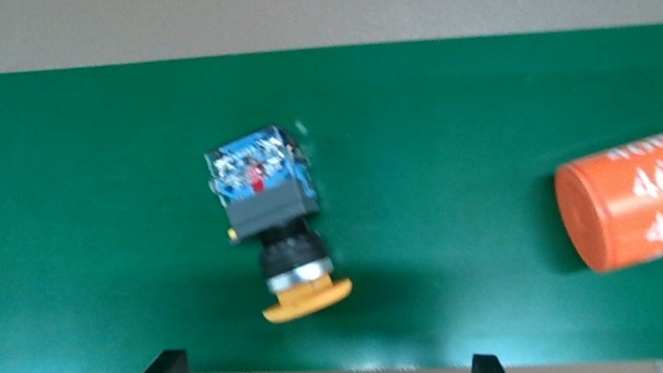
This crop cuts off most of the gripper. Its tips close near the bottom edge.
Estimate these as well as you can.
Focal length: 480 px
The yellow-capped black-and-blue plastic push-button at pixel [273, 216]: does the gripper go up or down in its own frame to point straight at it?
up
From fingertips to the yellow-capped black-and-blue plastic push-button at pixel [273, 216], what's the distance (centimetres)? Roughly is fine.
7 centimetres
